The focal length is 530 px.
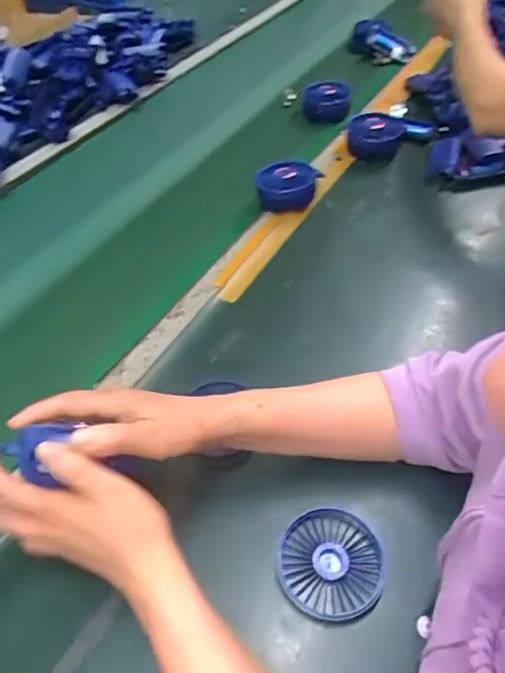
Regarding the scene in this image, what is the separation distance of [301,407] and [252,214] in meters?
0.468

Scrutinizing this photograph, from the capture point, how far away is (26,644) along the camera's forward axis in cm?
43.6

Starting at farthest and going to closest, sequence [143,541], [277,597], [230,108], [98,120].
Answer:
[230,108] → [98,120] → [277,597] → [143,541]

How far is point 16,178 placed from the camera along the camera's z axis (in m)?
0.836

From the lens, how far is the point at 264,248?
708 millimetres

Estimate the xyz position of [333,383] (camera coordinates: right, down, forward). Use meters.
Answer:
(0.072, 0.042, 0.470)

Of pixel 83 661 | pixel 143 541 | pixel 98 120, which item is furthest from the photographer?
pixel 98 120

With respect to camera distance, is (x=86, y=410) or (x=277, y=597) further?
(x=277, y=597)

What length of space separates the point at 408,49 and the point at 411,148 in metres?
0.435

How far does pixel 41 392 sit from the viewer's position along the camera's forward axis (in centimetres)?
70.4

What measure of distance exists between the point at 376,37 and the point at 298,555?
41.45 inches

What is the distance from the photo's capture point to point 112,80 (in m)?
1.000

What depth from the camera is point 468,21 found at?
3.164 ft

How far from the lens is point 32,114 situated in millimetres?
922

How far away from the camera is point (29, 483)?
381 millimetres

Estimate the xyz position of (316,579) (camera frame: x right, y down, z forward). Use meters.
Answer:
(0.053, 0.200, 0.436)

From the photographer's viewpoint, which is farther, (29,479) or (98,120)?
(98,120)

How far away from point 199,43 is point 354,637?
1.219 meters

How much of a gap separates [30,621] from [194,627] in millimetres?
184

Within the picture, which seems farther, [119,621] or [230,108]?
[230,108]

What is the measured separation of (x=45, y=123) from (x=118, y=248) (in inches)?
13.09

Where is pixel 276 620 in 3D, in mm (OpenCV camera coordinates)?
(20, 242, 449)

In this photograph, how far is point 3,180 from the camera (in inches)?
33.17
